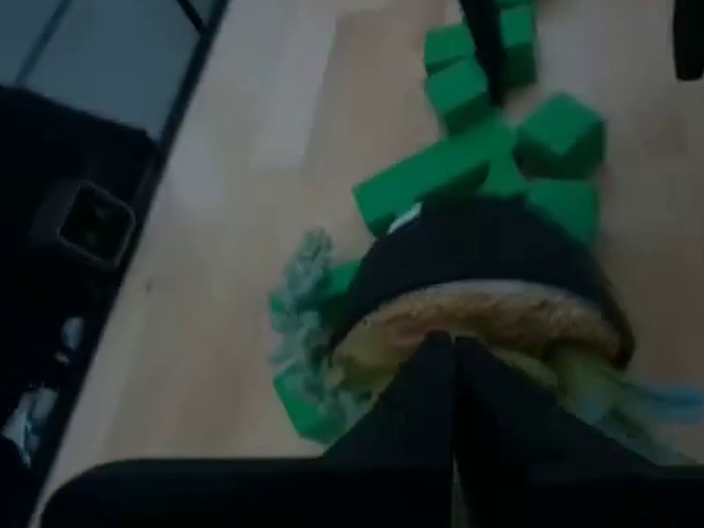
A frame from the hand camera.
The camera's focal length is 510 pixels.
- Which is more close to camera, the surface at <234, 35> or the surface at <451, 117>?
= surface at <451, 117>
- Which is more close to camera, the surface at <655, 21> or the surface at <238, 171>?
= surface at <655, 21>
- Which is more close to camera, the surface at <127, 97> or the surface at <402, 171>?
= surface at <402, 171>
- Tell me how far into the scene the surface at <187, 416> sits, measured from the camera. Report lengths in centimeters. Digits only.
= 28.0
